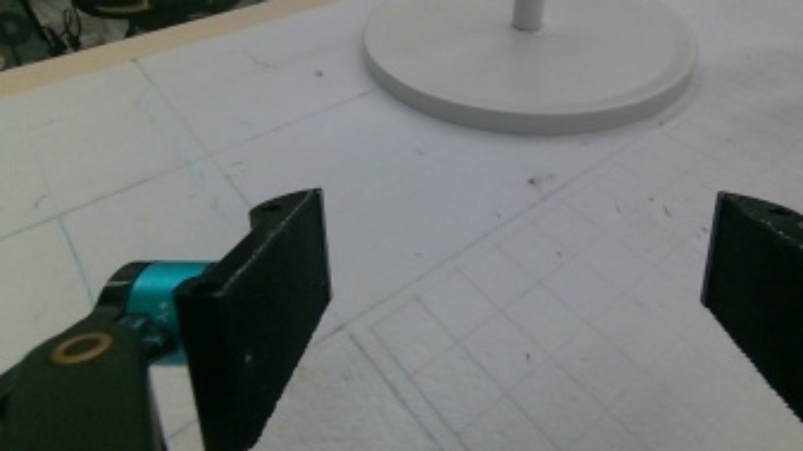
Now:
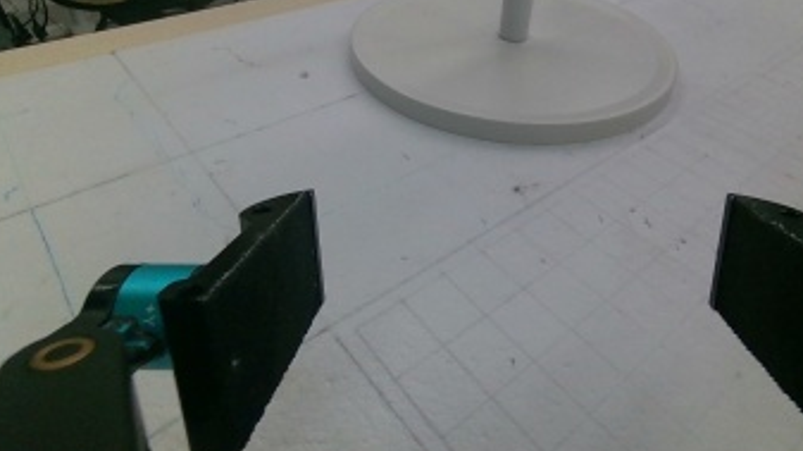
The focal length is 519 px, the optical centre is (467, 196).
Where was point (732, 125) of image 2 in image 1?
[756, 107]
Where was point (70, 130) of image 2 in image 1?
[94, 137]
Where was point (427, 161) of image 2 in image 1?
[441, 155]
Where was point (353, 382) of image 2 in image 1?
[368, 380]
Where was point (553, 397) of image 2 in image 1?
[570, 392]
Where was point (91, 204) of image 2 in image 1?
[115, 209]
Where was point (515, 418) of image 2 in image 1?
[531, 415]
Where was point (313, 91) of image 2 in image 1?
[327, 90]
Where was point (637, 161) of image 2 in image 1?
[656, 148]
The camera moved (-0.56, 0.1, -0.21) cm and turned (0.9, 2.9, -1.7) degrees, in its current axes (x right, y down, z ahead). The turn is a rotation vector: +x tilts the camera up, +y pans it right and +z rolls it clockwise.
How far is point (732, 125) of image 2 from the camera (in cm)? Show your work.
Same point in image 1: (756, 107)
Lens distortion: small
Without the rotation = (756, 107) rotated by (-0.9, -2.9, 1.7) degrees = (724, 126)
Disparity in x = 724 - 732 = -8 px, too small to triangulate
Depth ≈ 30.2 cm
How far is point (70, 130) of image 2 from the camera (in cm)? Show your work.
Same point in image 1: (94, 137)
Lens distortion: small
Without the rotation = (94, 137) rotated by (-0.9, -2.9, 1.7) degrees = (55, 131)
Disparity in x = 55 - 70 = -15 px
Pixels from centre = 55 - 467 = -412 px
Depth = (focal length * move right - pixels from centre * move ahead) / disparity = (519 * (-0.56) - (-412) * (-0.21)) / (-15) = (-290.64 - 86.52) / (-15) = -377.16 / (-15) = 25.1 cm
